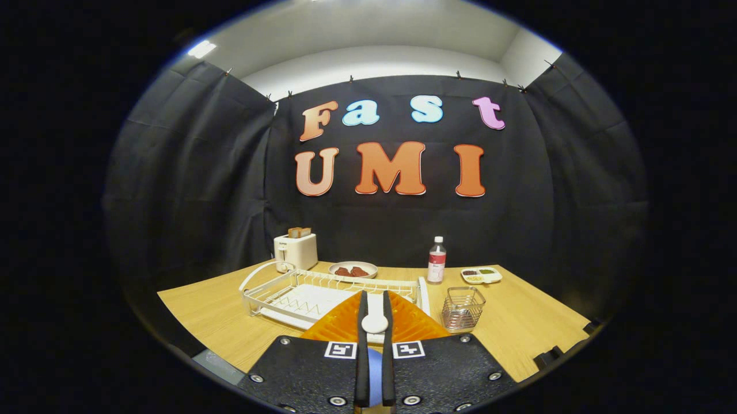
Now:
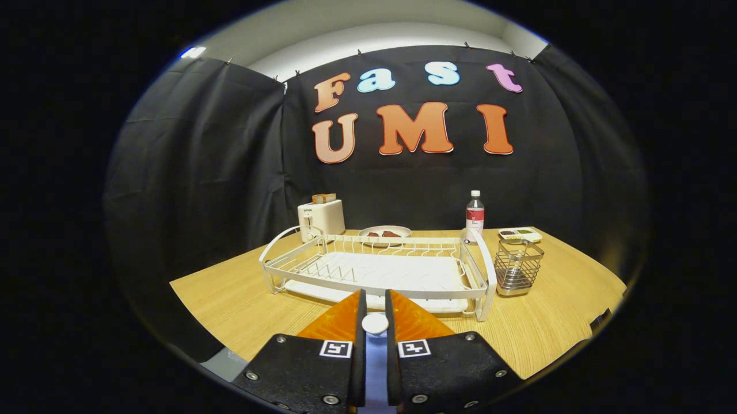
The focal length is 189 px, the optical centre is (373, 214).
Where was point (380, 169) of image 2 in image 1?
[355, 206]
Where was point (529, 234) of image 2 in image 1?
[490, 275]
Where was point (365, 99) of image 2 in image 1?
[348, 133]
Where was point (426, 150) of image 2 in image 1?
[399, 192]
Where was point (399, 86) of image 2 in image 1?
[383, 122]
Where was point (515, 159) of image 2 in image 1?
[486, 201]
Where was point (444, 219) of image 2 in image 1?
[410, 257]
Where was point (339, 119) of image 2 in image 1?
[321, 152]
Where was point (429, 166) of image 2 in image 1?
[401, 207]
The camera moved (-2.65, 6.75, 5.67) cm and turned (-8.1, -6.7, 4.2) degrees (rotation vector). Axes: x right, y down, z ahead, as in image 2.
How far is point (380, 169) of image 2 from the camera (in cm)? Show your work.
Same point in image 1: (355, 206)
Lens distortion: too large to triangulate
Depth by eye ≈ 86.5 cm
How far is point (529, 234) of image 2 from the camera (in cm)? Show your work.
Same point in image 1: (490, 275)
Lens distortion: too large to triangulate
Depth by eye ≈ 50.1 cm
